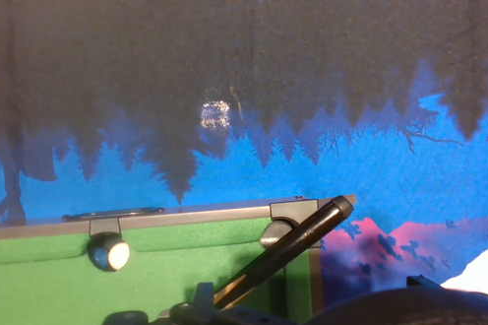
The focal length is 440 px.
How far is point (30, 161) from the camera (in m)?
0.426
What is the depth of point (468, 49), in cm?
42.2
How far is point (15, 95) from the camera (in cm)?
42.4
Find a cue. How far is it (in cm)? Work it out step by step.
Pixel: (334, 213)
Edge pixels: (273, 243), (288, 262)
Size in the image = √((288 - 273)² + (262 - 243)²) = 24 px
Actual size ≈ 1.9 cm
Depth = focal length · actual size / size in the image = 440 · 1.9 / 24 = 34.8 cm
